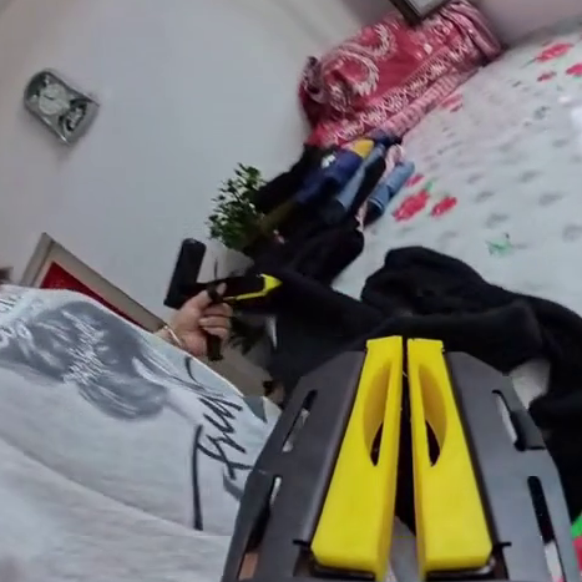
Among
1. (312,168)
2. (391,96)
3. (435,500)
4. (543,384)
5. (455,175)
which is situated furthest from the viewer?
(391,96)

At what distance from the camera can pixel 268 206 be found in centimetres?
127.3

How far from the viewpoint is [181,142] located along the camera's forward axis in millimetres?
1746

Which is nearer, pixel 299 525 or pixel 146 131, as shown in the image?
pixel 299 525

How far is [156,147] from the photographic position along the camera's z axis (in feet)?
5.66

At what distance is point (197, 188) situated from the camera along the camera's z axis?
5.961 feet

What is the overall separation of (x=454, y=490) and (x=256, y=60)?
2.09 meters

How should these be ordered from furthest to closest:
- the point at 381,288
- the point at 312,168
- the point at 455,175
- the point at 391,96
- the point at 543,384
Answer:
the point at 391,96, the point at 312,168, the point at 455,175, the point at 381,288, the point at 543,384

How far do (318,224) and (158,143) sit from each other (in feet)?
3.79

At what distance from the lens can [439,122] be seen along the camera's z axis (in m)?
1.20

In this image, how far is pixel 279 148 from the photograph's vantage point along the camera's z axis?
6.028 feet

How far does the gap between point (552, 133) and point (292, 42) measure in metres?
1.61

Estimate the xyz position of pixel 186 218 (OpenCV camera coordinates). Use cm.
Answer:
(-55.5, -38.2, 184.1)

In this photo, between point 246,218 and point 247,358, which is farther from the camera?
point 247,358

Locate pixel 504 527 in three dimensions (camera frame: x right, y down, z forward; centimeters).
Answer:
(3.8, 4.4, 4.7)

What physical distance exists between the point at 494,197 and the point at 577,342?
17.01 inches

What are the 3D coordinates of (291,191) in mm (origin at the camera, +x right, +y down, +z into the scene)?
(-8, -339, 1195)

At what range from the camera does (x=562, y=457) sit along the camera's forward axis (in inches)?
8.47

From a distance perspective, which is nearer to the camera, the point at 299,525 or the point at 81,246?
the point at 299,525

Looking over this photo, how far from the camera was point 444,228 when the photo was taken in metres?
0.67

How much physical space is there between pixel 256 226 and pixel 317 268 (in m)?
0.60

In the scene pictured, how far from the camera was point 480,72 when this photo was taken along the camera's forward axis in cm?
132.3

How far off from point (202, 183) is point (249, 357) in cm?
94.8
